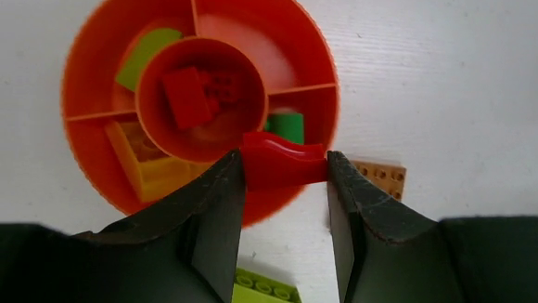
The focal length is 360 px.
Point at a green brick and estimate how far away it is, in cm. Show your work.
Location: (160, 38)
Opposite edges: (120, 84), (169, 27)
Size in the image = √((169 − 120)² + (84 − 27)²) = 75 px
Actual size ≈ 4.6 cm
Distance from the camera = focal length × actual size ÷ size in the image = 360 × 4.6 ÷ 75 = 22.1 cm
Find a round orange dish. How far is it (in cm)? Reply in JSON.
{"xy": [236, 22], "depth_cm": 26.5}
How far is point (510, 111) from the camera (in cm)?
33.5
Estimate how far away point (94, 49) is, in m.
0.21
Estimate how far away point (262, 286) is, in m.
0.28
